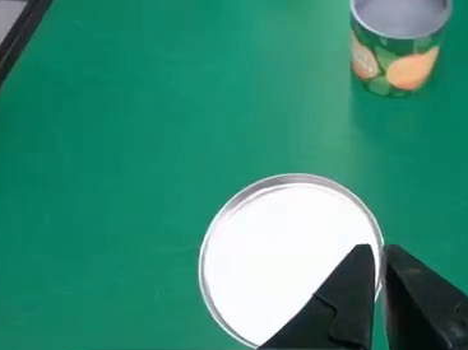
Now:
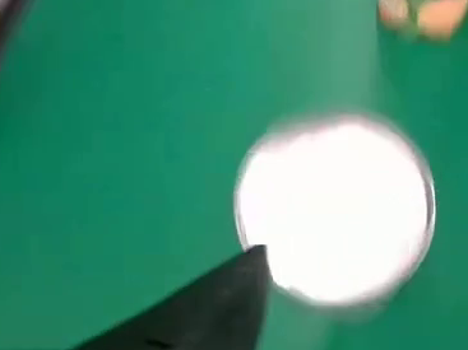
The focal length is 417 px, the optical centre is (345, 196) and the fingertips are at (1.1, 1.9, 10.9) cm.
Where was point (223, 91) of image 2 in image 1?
[200, 142]
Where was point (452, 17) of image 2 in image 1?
[419, 73]
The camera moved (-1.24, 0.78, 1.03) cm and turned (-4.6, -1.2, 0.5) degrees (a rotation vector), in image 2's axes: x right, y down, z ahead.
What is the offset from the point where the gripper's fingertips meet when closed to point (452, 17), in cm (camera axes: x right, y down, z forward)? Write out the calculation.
Same point in image 1: (419, 73)
Lens distortion: small
Without the rotation = (419, 73) rotated by (4.6, 1.2, -0.5) degrees = (429, 34)
Disparity in x = 429 - 452 = -23 px
Pixels from centre = 429 - 345 = 84 px
Depth = (focal length * move right - pixels from centre * move ahead) / disparity = (417 * (-1.24) - 84 * 1.03) / (-23) = (-517.08 - 86.52) / (-23) = -603.6 / (-23) = 26.2 cm
Right of the camera = (x - centre x) * depth / focal length = (452 - 345) * 26.2 / 417 = 6.7 cm
Down from the camera = (y - centre y) * depth / focal length = (17 - 196) * 26.2 / 417 = -11.2 cm
Offset = (right, down, depth) - fingertips = (6.7, -11.2, 26.2) - (1.1, 1.9, 10.9) = (5.6, -13.1, 15.3) cm
Between the fingers? no
